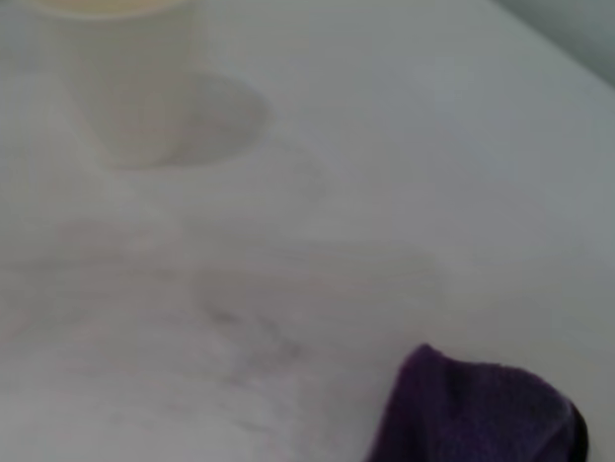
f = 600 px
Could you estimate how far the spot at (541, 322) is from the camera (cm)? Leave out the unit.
27
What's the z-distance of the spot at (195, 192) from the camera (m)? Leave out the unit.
0.31
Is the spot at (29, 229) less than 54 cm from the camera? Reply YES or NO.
YES.
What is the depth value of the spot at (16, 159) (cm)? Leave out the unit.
32
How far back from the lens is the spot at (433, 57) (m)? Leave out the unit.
0.39
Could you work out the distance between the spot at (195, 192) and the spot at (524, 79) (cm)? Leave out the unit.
22
